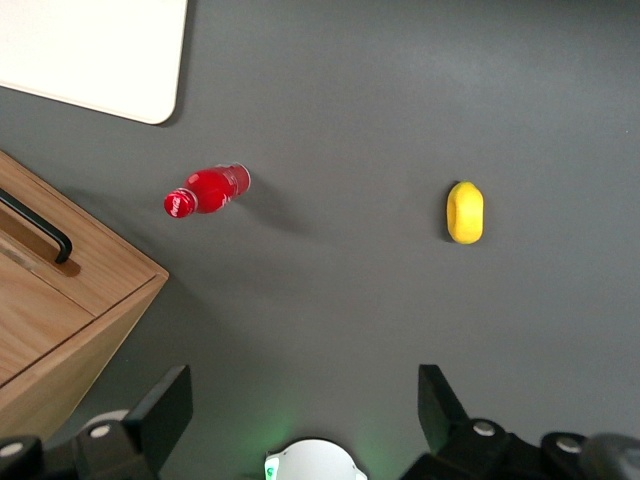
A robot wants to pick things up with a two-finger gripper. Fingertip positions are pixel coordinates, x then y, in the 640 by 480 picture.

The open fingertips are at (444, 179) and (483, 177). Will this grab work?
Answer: No

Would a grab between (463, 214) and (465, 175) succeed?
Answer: No

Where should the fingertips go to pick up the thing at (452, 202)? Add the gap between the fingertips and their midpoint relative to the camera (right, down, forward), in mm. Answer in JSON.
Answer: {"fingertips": [[441, 212], [485, 212]], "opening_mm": 58, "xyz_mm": [185, -37, 515]}

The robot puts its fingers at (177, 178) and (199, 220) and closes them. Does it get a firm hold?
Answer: Yes

